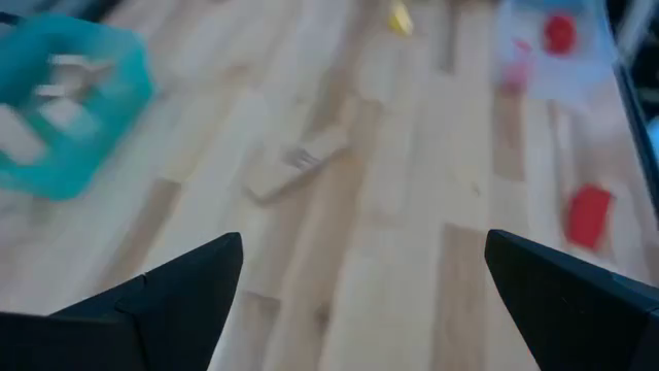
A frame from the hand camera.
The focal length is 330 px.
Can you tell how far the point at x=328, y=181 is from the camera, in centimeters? 35.7 cm
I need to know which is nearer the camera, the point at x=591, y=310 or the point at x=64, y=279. The point at x=591, y=310
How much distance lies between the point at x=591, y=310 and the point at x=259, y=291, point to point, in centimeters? 26.4 cm
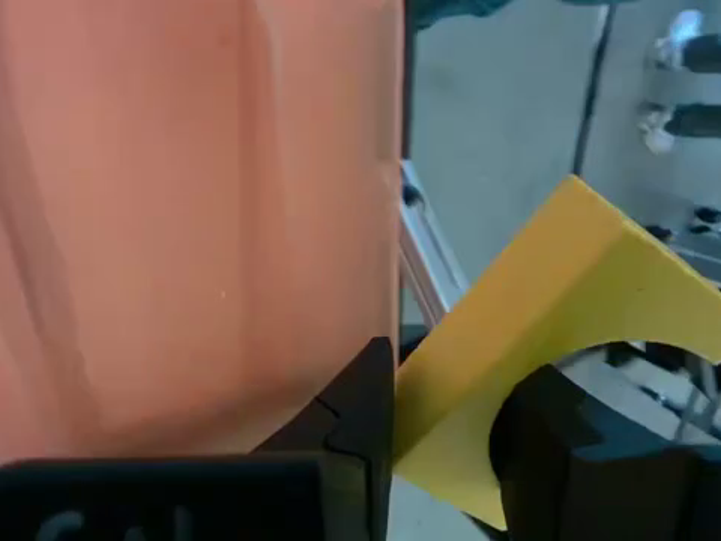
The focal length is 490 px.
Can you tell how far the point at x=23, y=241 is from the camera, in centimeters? 17.0 cm
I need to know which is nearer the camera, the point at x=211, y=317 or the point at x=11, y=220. The point at x=11, y=220
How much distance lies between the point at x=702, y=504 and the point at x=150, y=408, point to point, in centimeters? 22.1 cm
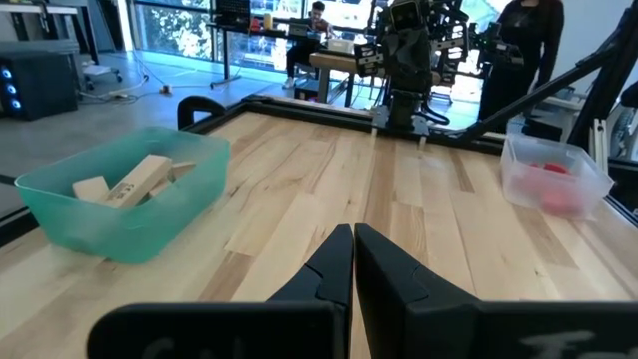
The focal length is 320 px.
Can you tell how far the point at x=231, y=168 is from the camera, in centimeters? 50.8 cm
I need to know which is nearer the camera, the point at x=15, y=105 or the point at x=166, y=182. The point at x=166, y=182
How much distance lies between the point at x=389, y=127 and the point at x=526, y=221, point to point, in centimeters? 34.8 cm
